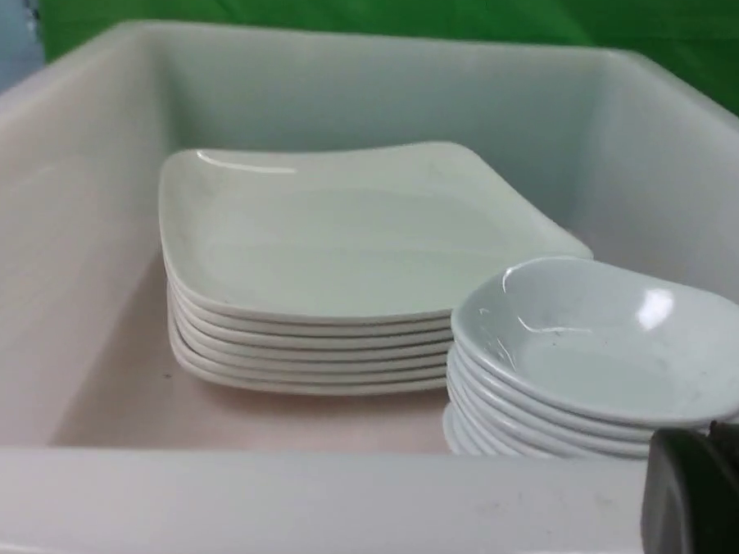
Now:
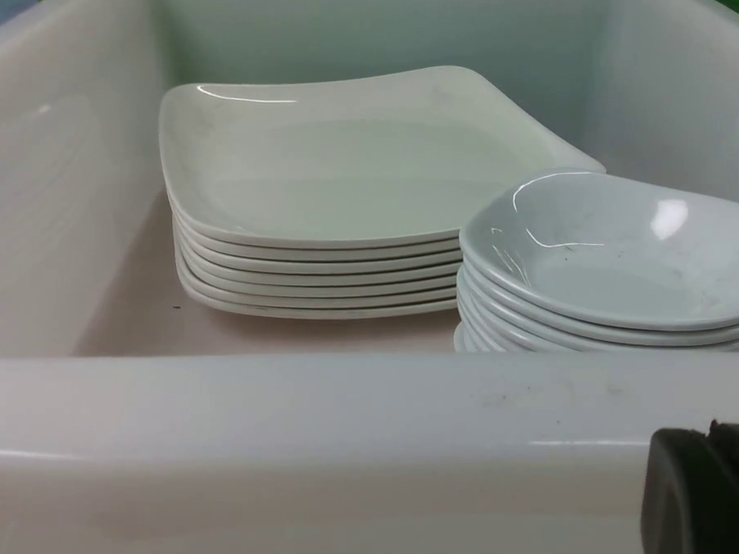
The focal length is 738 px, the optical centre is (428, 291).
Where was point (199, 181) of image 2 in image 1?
[197, 249]
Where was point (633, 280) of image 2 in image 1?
[619, 368]
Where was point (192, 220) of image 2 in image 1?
[188, 291]
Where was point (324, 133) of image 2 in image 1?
[321, 204]
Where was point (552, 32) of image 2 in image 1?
[544, 115]
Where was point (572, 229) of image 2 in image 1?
[561, 315]
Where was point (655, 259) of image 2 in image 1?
[641, 347]
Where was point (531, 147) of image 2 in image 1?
[522, 227]
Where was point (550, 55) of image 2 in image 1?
[542, 136]
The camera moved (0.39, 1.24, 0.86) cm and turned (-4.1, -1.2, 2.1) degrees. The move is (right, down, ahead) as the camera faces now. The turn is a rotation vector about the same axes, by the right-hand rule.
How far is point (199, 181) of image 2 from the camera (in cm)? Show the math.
Same point in image 1: (197, 249)
Lens distortion: small
Without the rotation = (197, 249) rotated by (4.1, 1.2, -2.1) degrees = (210, 204)
Shift in y = 204 − 181 = 23 px
Pixels from centre = 204 − 291 = -87 px
Depth = (focal length × move down − pixels from centre × move ahead) / shift = (738 × 1.24 − (-87) × 0.86) / 23 = (915.12 − (-74.82)) / 23 = 989.94 / 23 = 43.0 cm
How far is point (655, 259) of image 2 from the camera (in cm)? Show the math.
Same point in image 1: (641, 347)
Lens distortion: small
Without the rotation = (641, 347) rotated by (4.1, 1.2, -2.1) degrees = (658, 286)
Shift in y = 286 − 259 = 27 px
Pixels from centre = 286 − 291 = -5 px
Depth = (focal length × move down − pixels from centre × move ahead) / shift = (738 × 1.24 − (-5) × 0.86) / 27 = (915.12 − (-4.3)) / 27 = 919.42 / 27 = 34.1 cm
